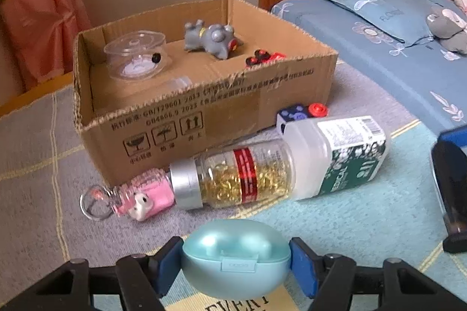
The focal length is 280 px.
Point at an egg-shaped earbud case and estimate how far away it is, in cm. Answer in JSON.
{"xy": [235, 256], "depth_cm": 12.8}
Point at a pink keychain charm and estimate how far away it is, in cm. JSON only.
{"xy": [138, 196], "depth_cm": 20.2}
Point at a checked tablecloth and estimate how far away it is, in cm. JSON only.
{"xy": [15, 180], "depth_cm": 23.4}
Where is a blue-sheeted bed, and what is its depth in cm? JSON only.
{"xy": [408, 49], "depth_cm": 70.5}
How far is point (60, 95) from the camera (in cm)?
32.7
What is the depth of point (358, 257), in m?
0.200
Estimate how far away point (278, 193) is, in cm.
21.6
